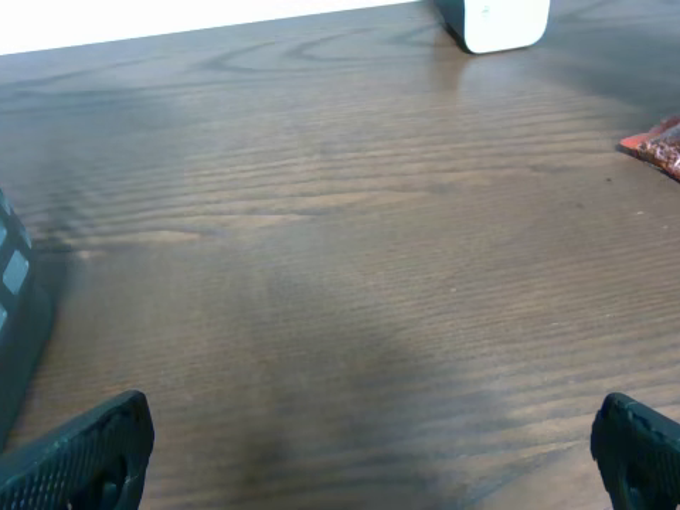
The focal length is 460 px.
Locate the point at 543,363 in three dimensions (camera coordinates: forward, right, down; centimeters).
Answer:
(23.0, 10.5, 5.6)

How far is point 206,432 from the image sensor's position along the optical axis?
0.218m

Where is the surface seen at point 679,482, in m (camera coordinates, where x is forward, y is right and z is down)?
(0.067, 0.052, 0.035)

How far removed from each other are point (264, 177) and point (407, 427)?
208 millimetres

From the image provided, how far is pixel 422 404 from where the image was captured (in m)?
0.220

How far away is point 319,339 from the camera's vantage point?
248mm

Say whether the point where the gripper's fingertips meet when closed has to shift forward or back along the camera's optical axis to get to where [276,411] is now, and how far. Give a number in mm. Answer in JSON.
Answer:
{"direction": "forward", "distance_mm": 128}

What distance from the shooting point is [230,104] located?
1.365 feet

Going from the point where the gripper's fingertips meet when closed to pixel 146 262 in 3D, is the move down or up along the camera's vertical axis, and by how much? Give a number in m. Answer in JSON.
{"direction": "up", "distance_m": 0.029}

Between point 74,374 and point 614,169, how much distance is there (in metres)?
0.372

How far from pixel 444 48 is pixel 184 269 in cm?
35.2

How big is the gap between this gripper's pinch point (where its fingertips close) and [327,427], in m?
0.130

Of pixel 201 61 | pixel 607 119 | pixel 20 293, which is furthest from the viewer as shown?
pixel 201 61

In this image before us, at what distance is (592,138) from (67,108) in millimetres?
454

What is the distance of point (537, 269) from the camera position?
10.63 inches

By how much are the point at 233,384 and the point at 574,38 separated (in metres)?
0.489

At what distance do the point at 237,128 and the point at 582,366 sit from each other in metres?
0.311

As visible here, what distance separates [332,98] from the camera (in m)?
0.414

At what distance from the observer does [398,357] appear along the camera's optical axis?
23.8 centimetres

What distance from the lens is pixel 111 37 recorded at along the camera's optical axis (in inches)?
20.67

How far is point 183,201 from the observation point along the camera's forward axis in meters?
0.330

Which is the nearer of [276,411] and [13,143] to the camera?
[276,411]

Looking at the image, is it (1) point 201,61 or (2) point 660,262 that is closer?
(2) point 660,262

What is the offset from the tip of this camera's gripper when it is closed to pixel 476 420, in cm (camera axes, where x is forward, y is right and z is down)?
(11.9, 6.0, 4.4)

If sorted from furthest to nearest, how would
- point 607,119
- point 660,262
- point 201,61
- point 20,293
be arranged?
point 201,61 > point 607,119 > point 660,262 > point 20,293

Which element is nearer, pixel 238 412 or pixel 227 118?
pixel 238 412

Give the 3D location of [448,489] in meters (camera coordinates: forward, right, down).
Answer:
(0.195, 0.047, 0.101)
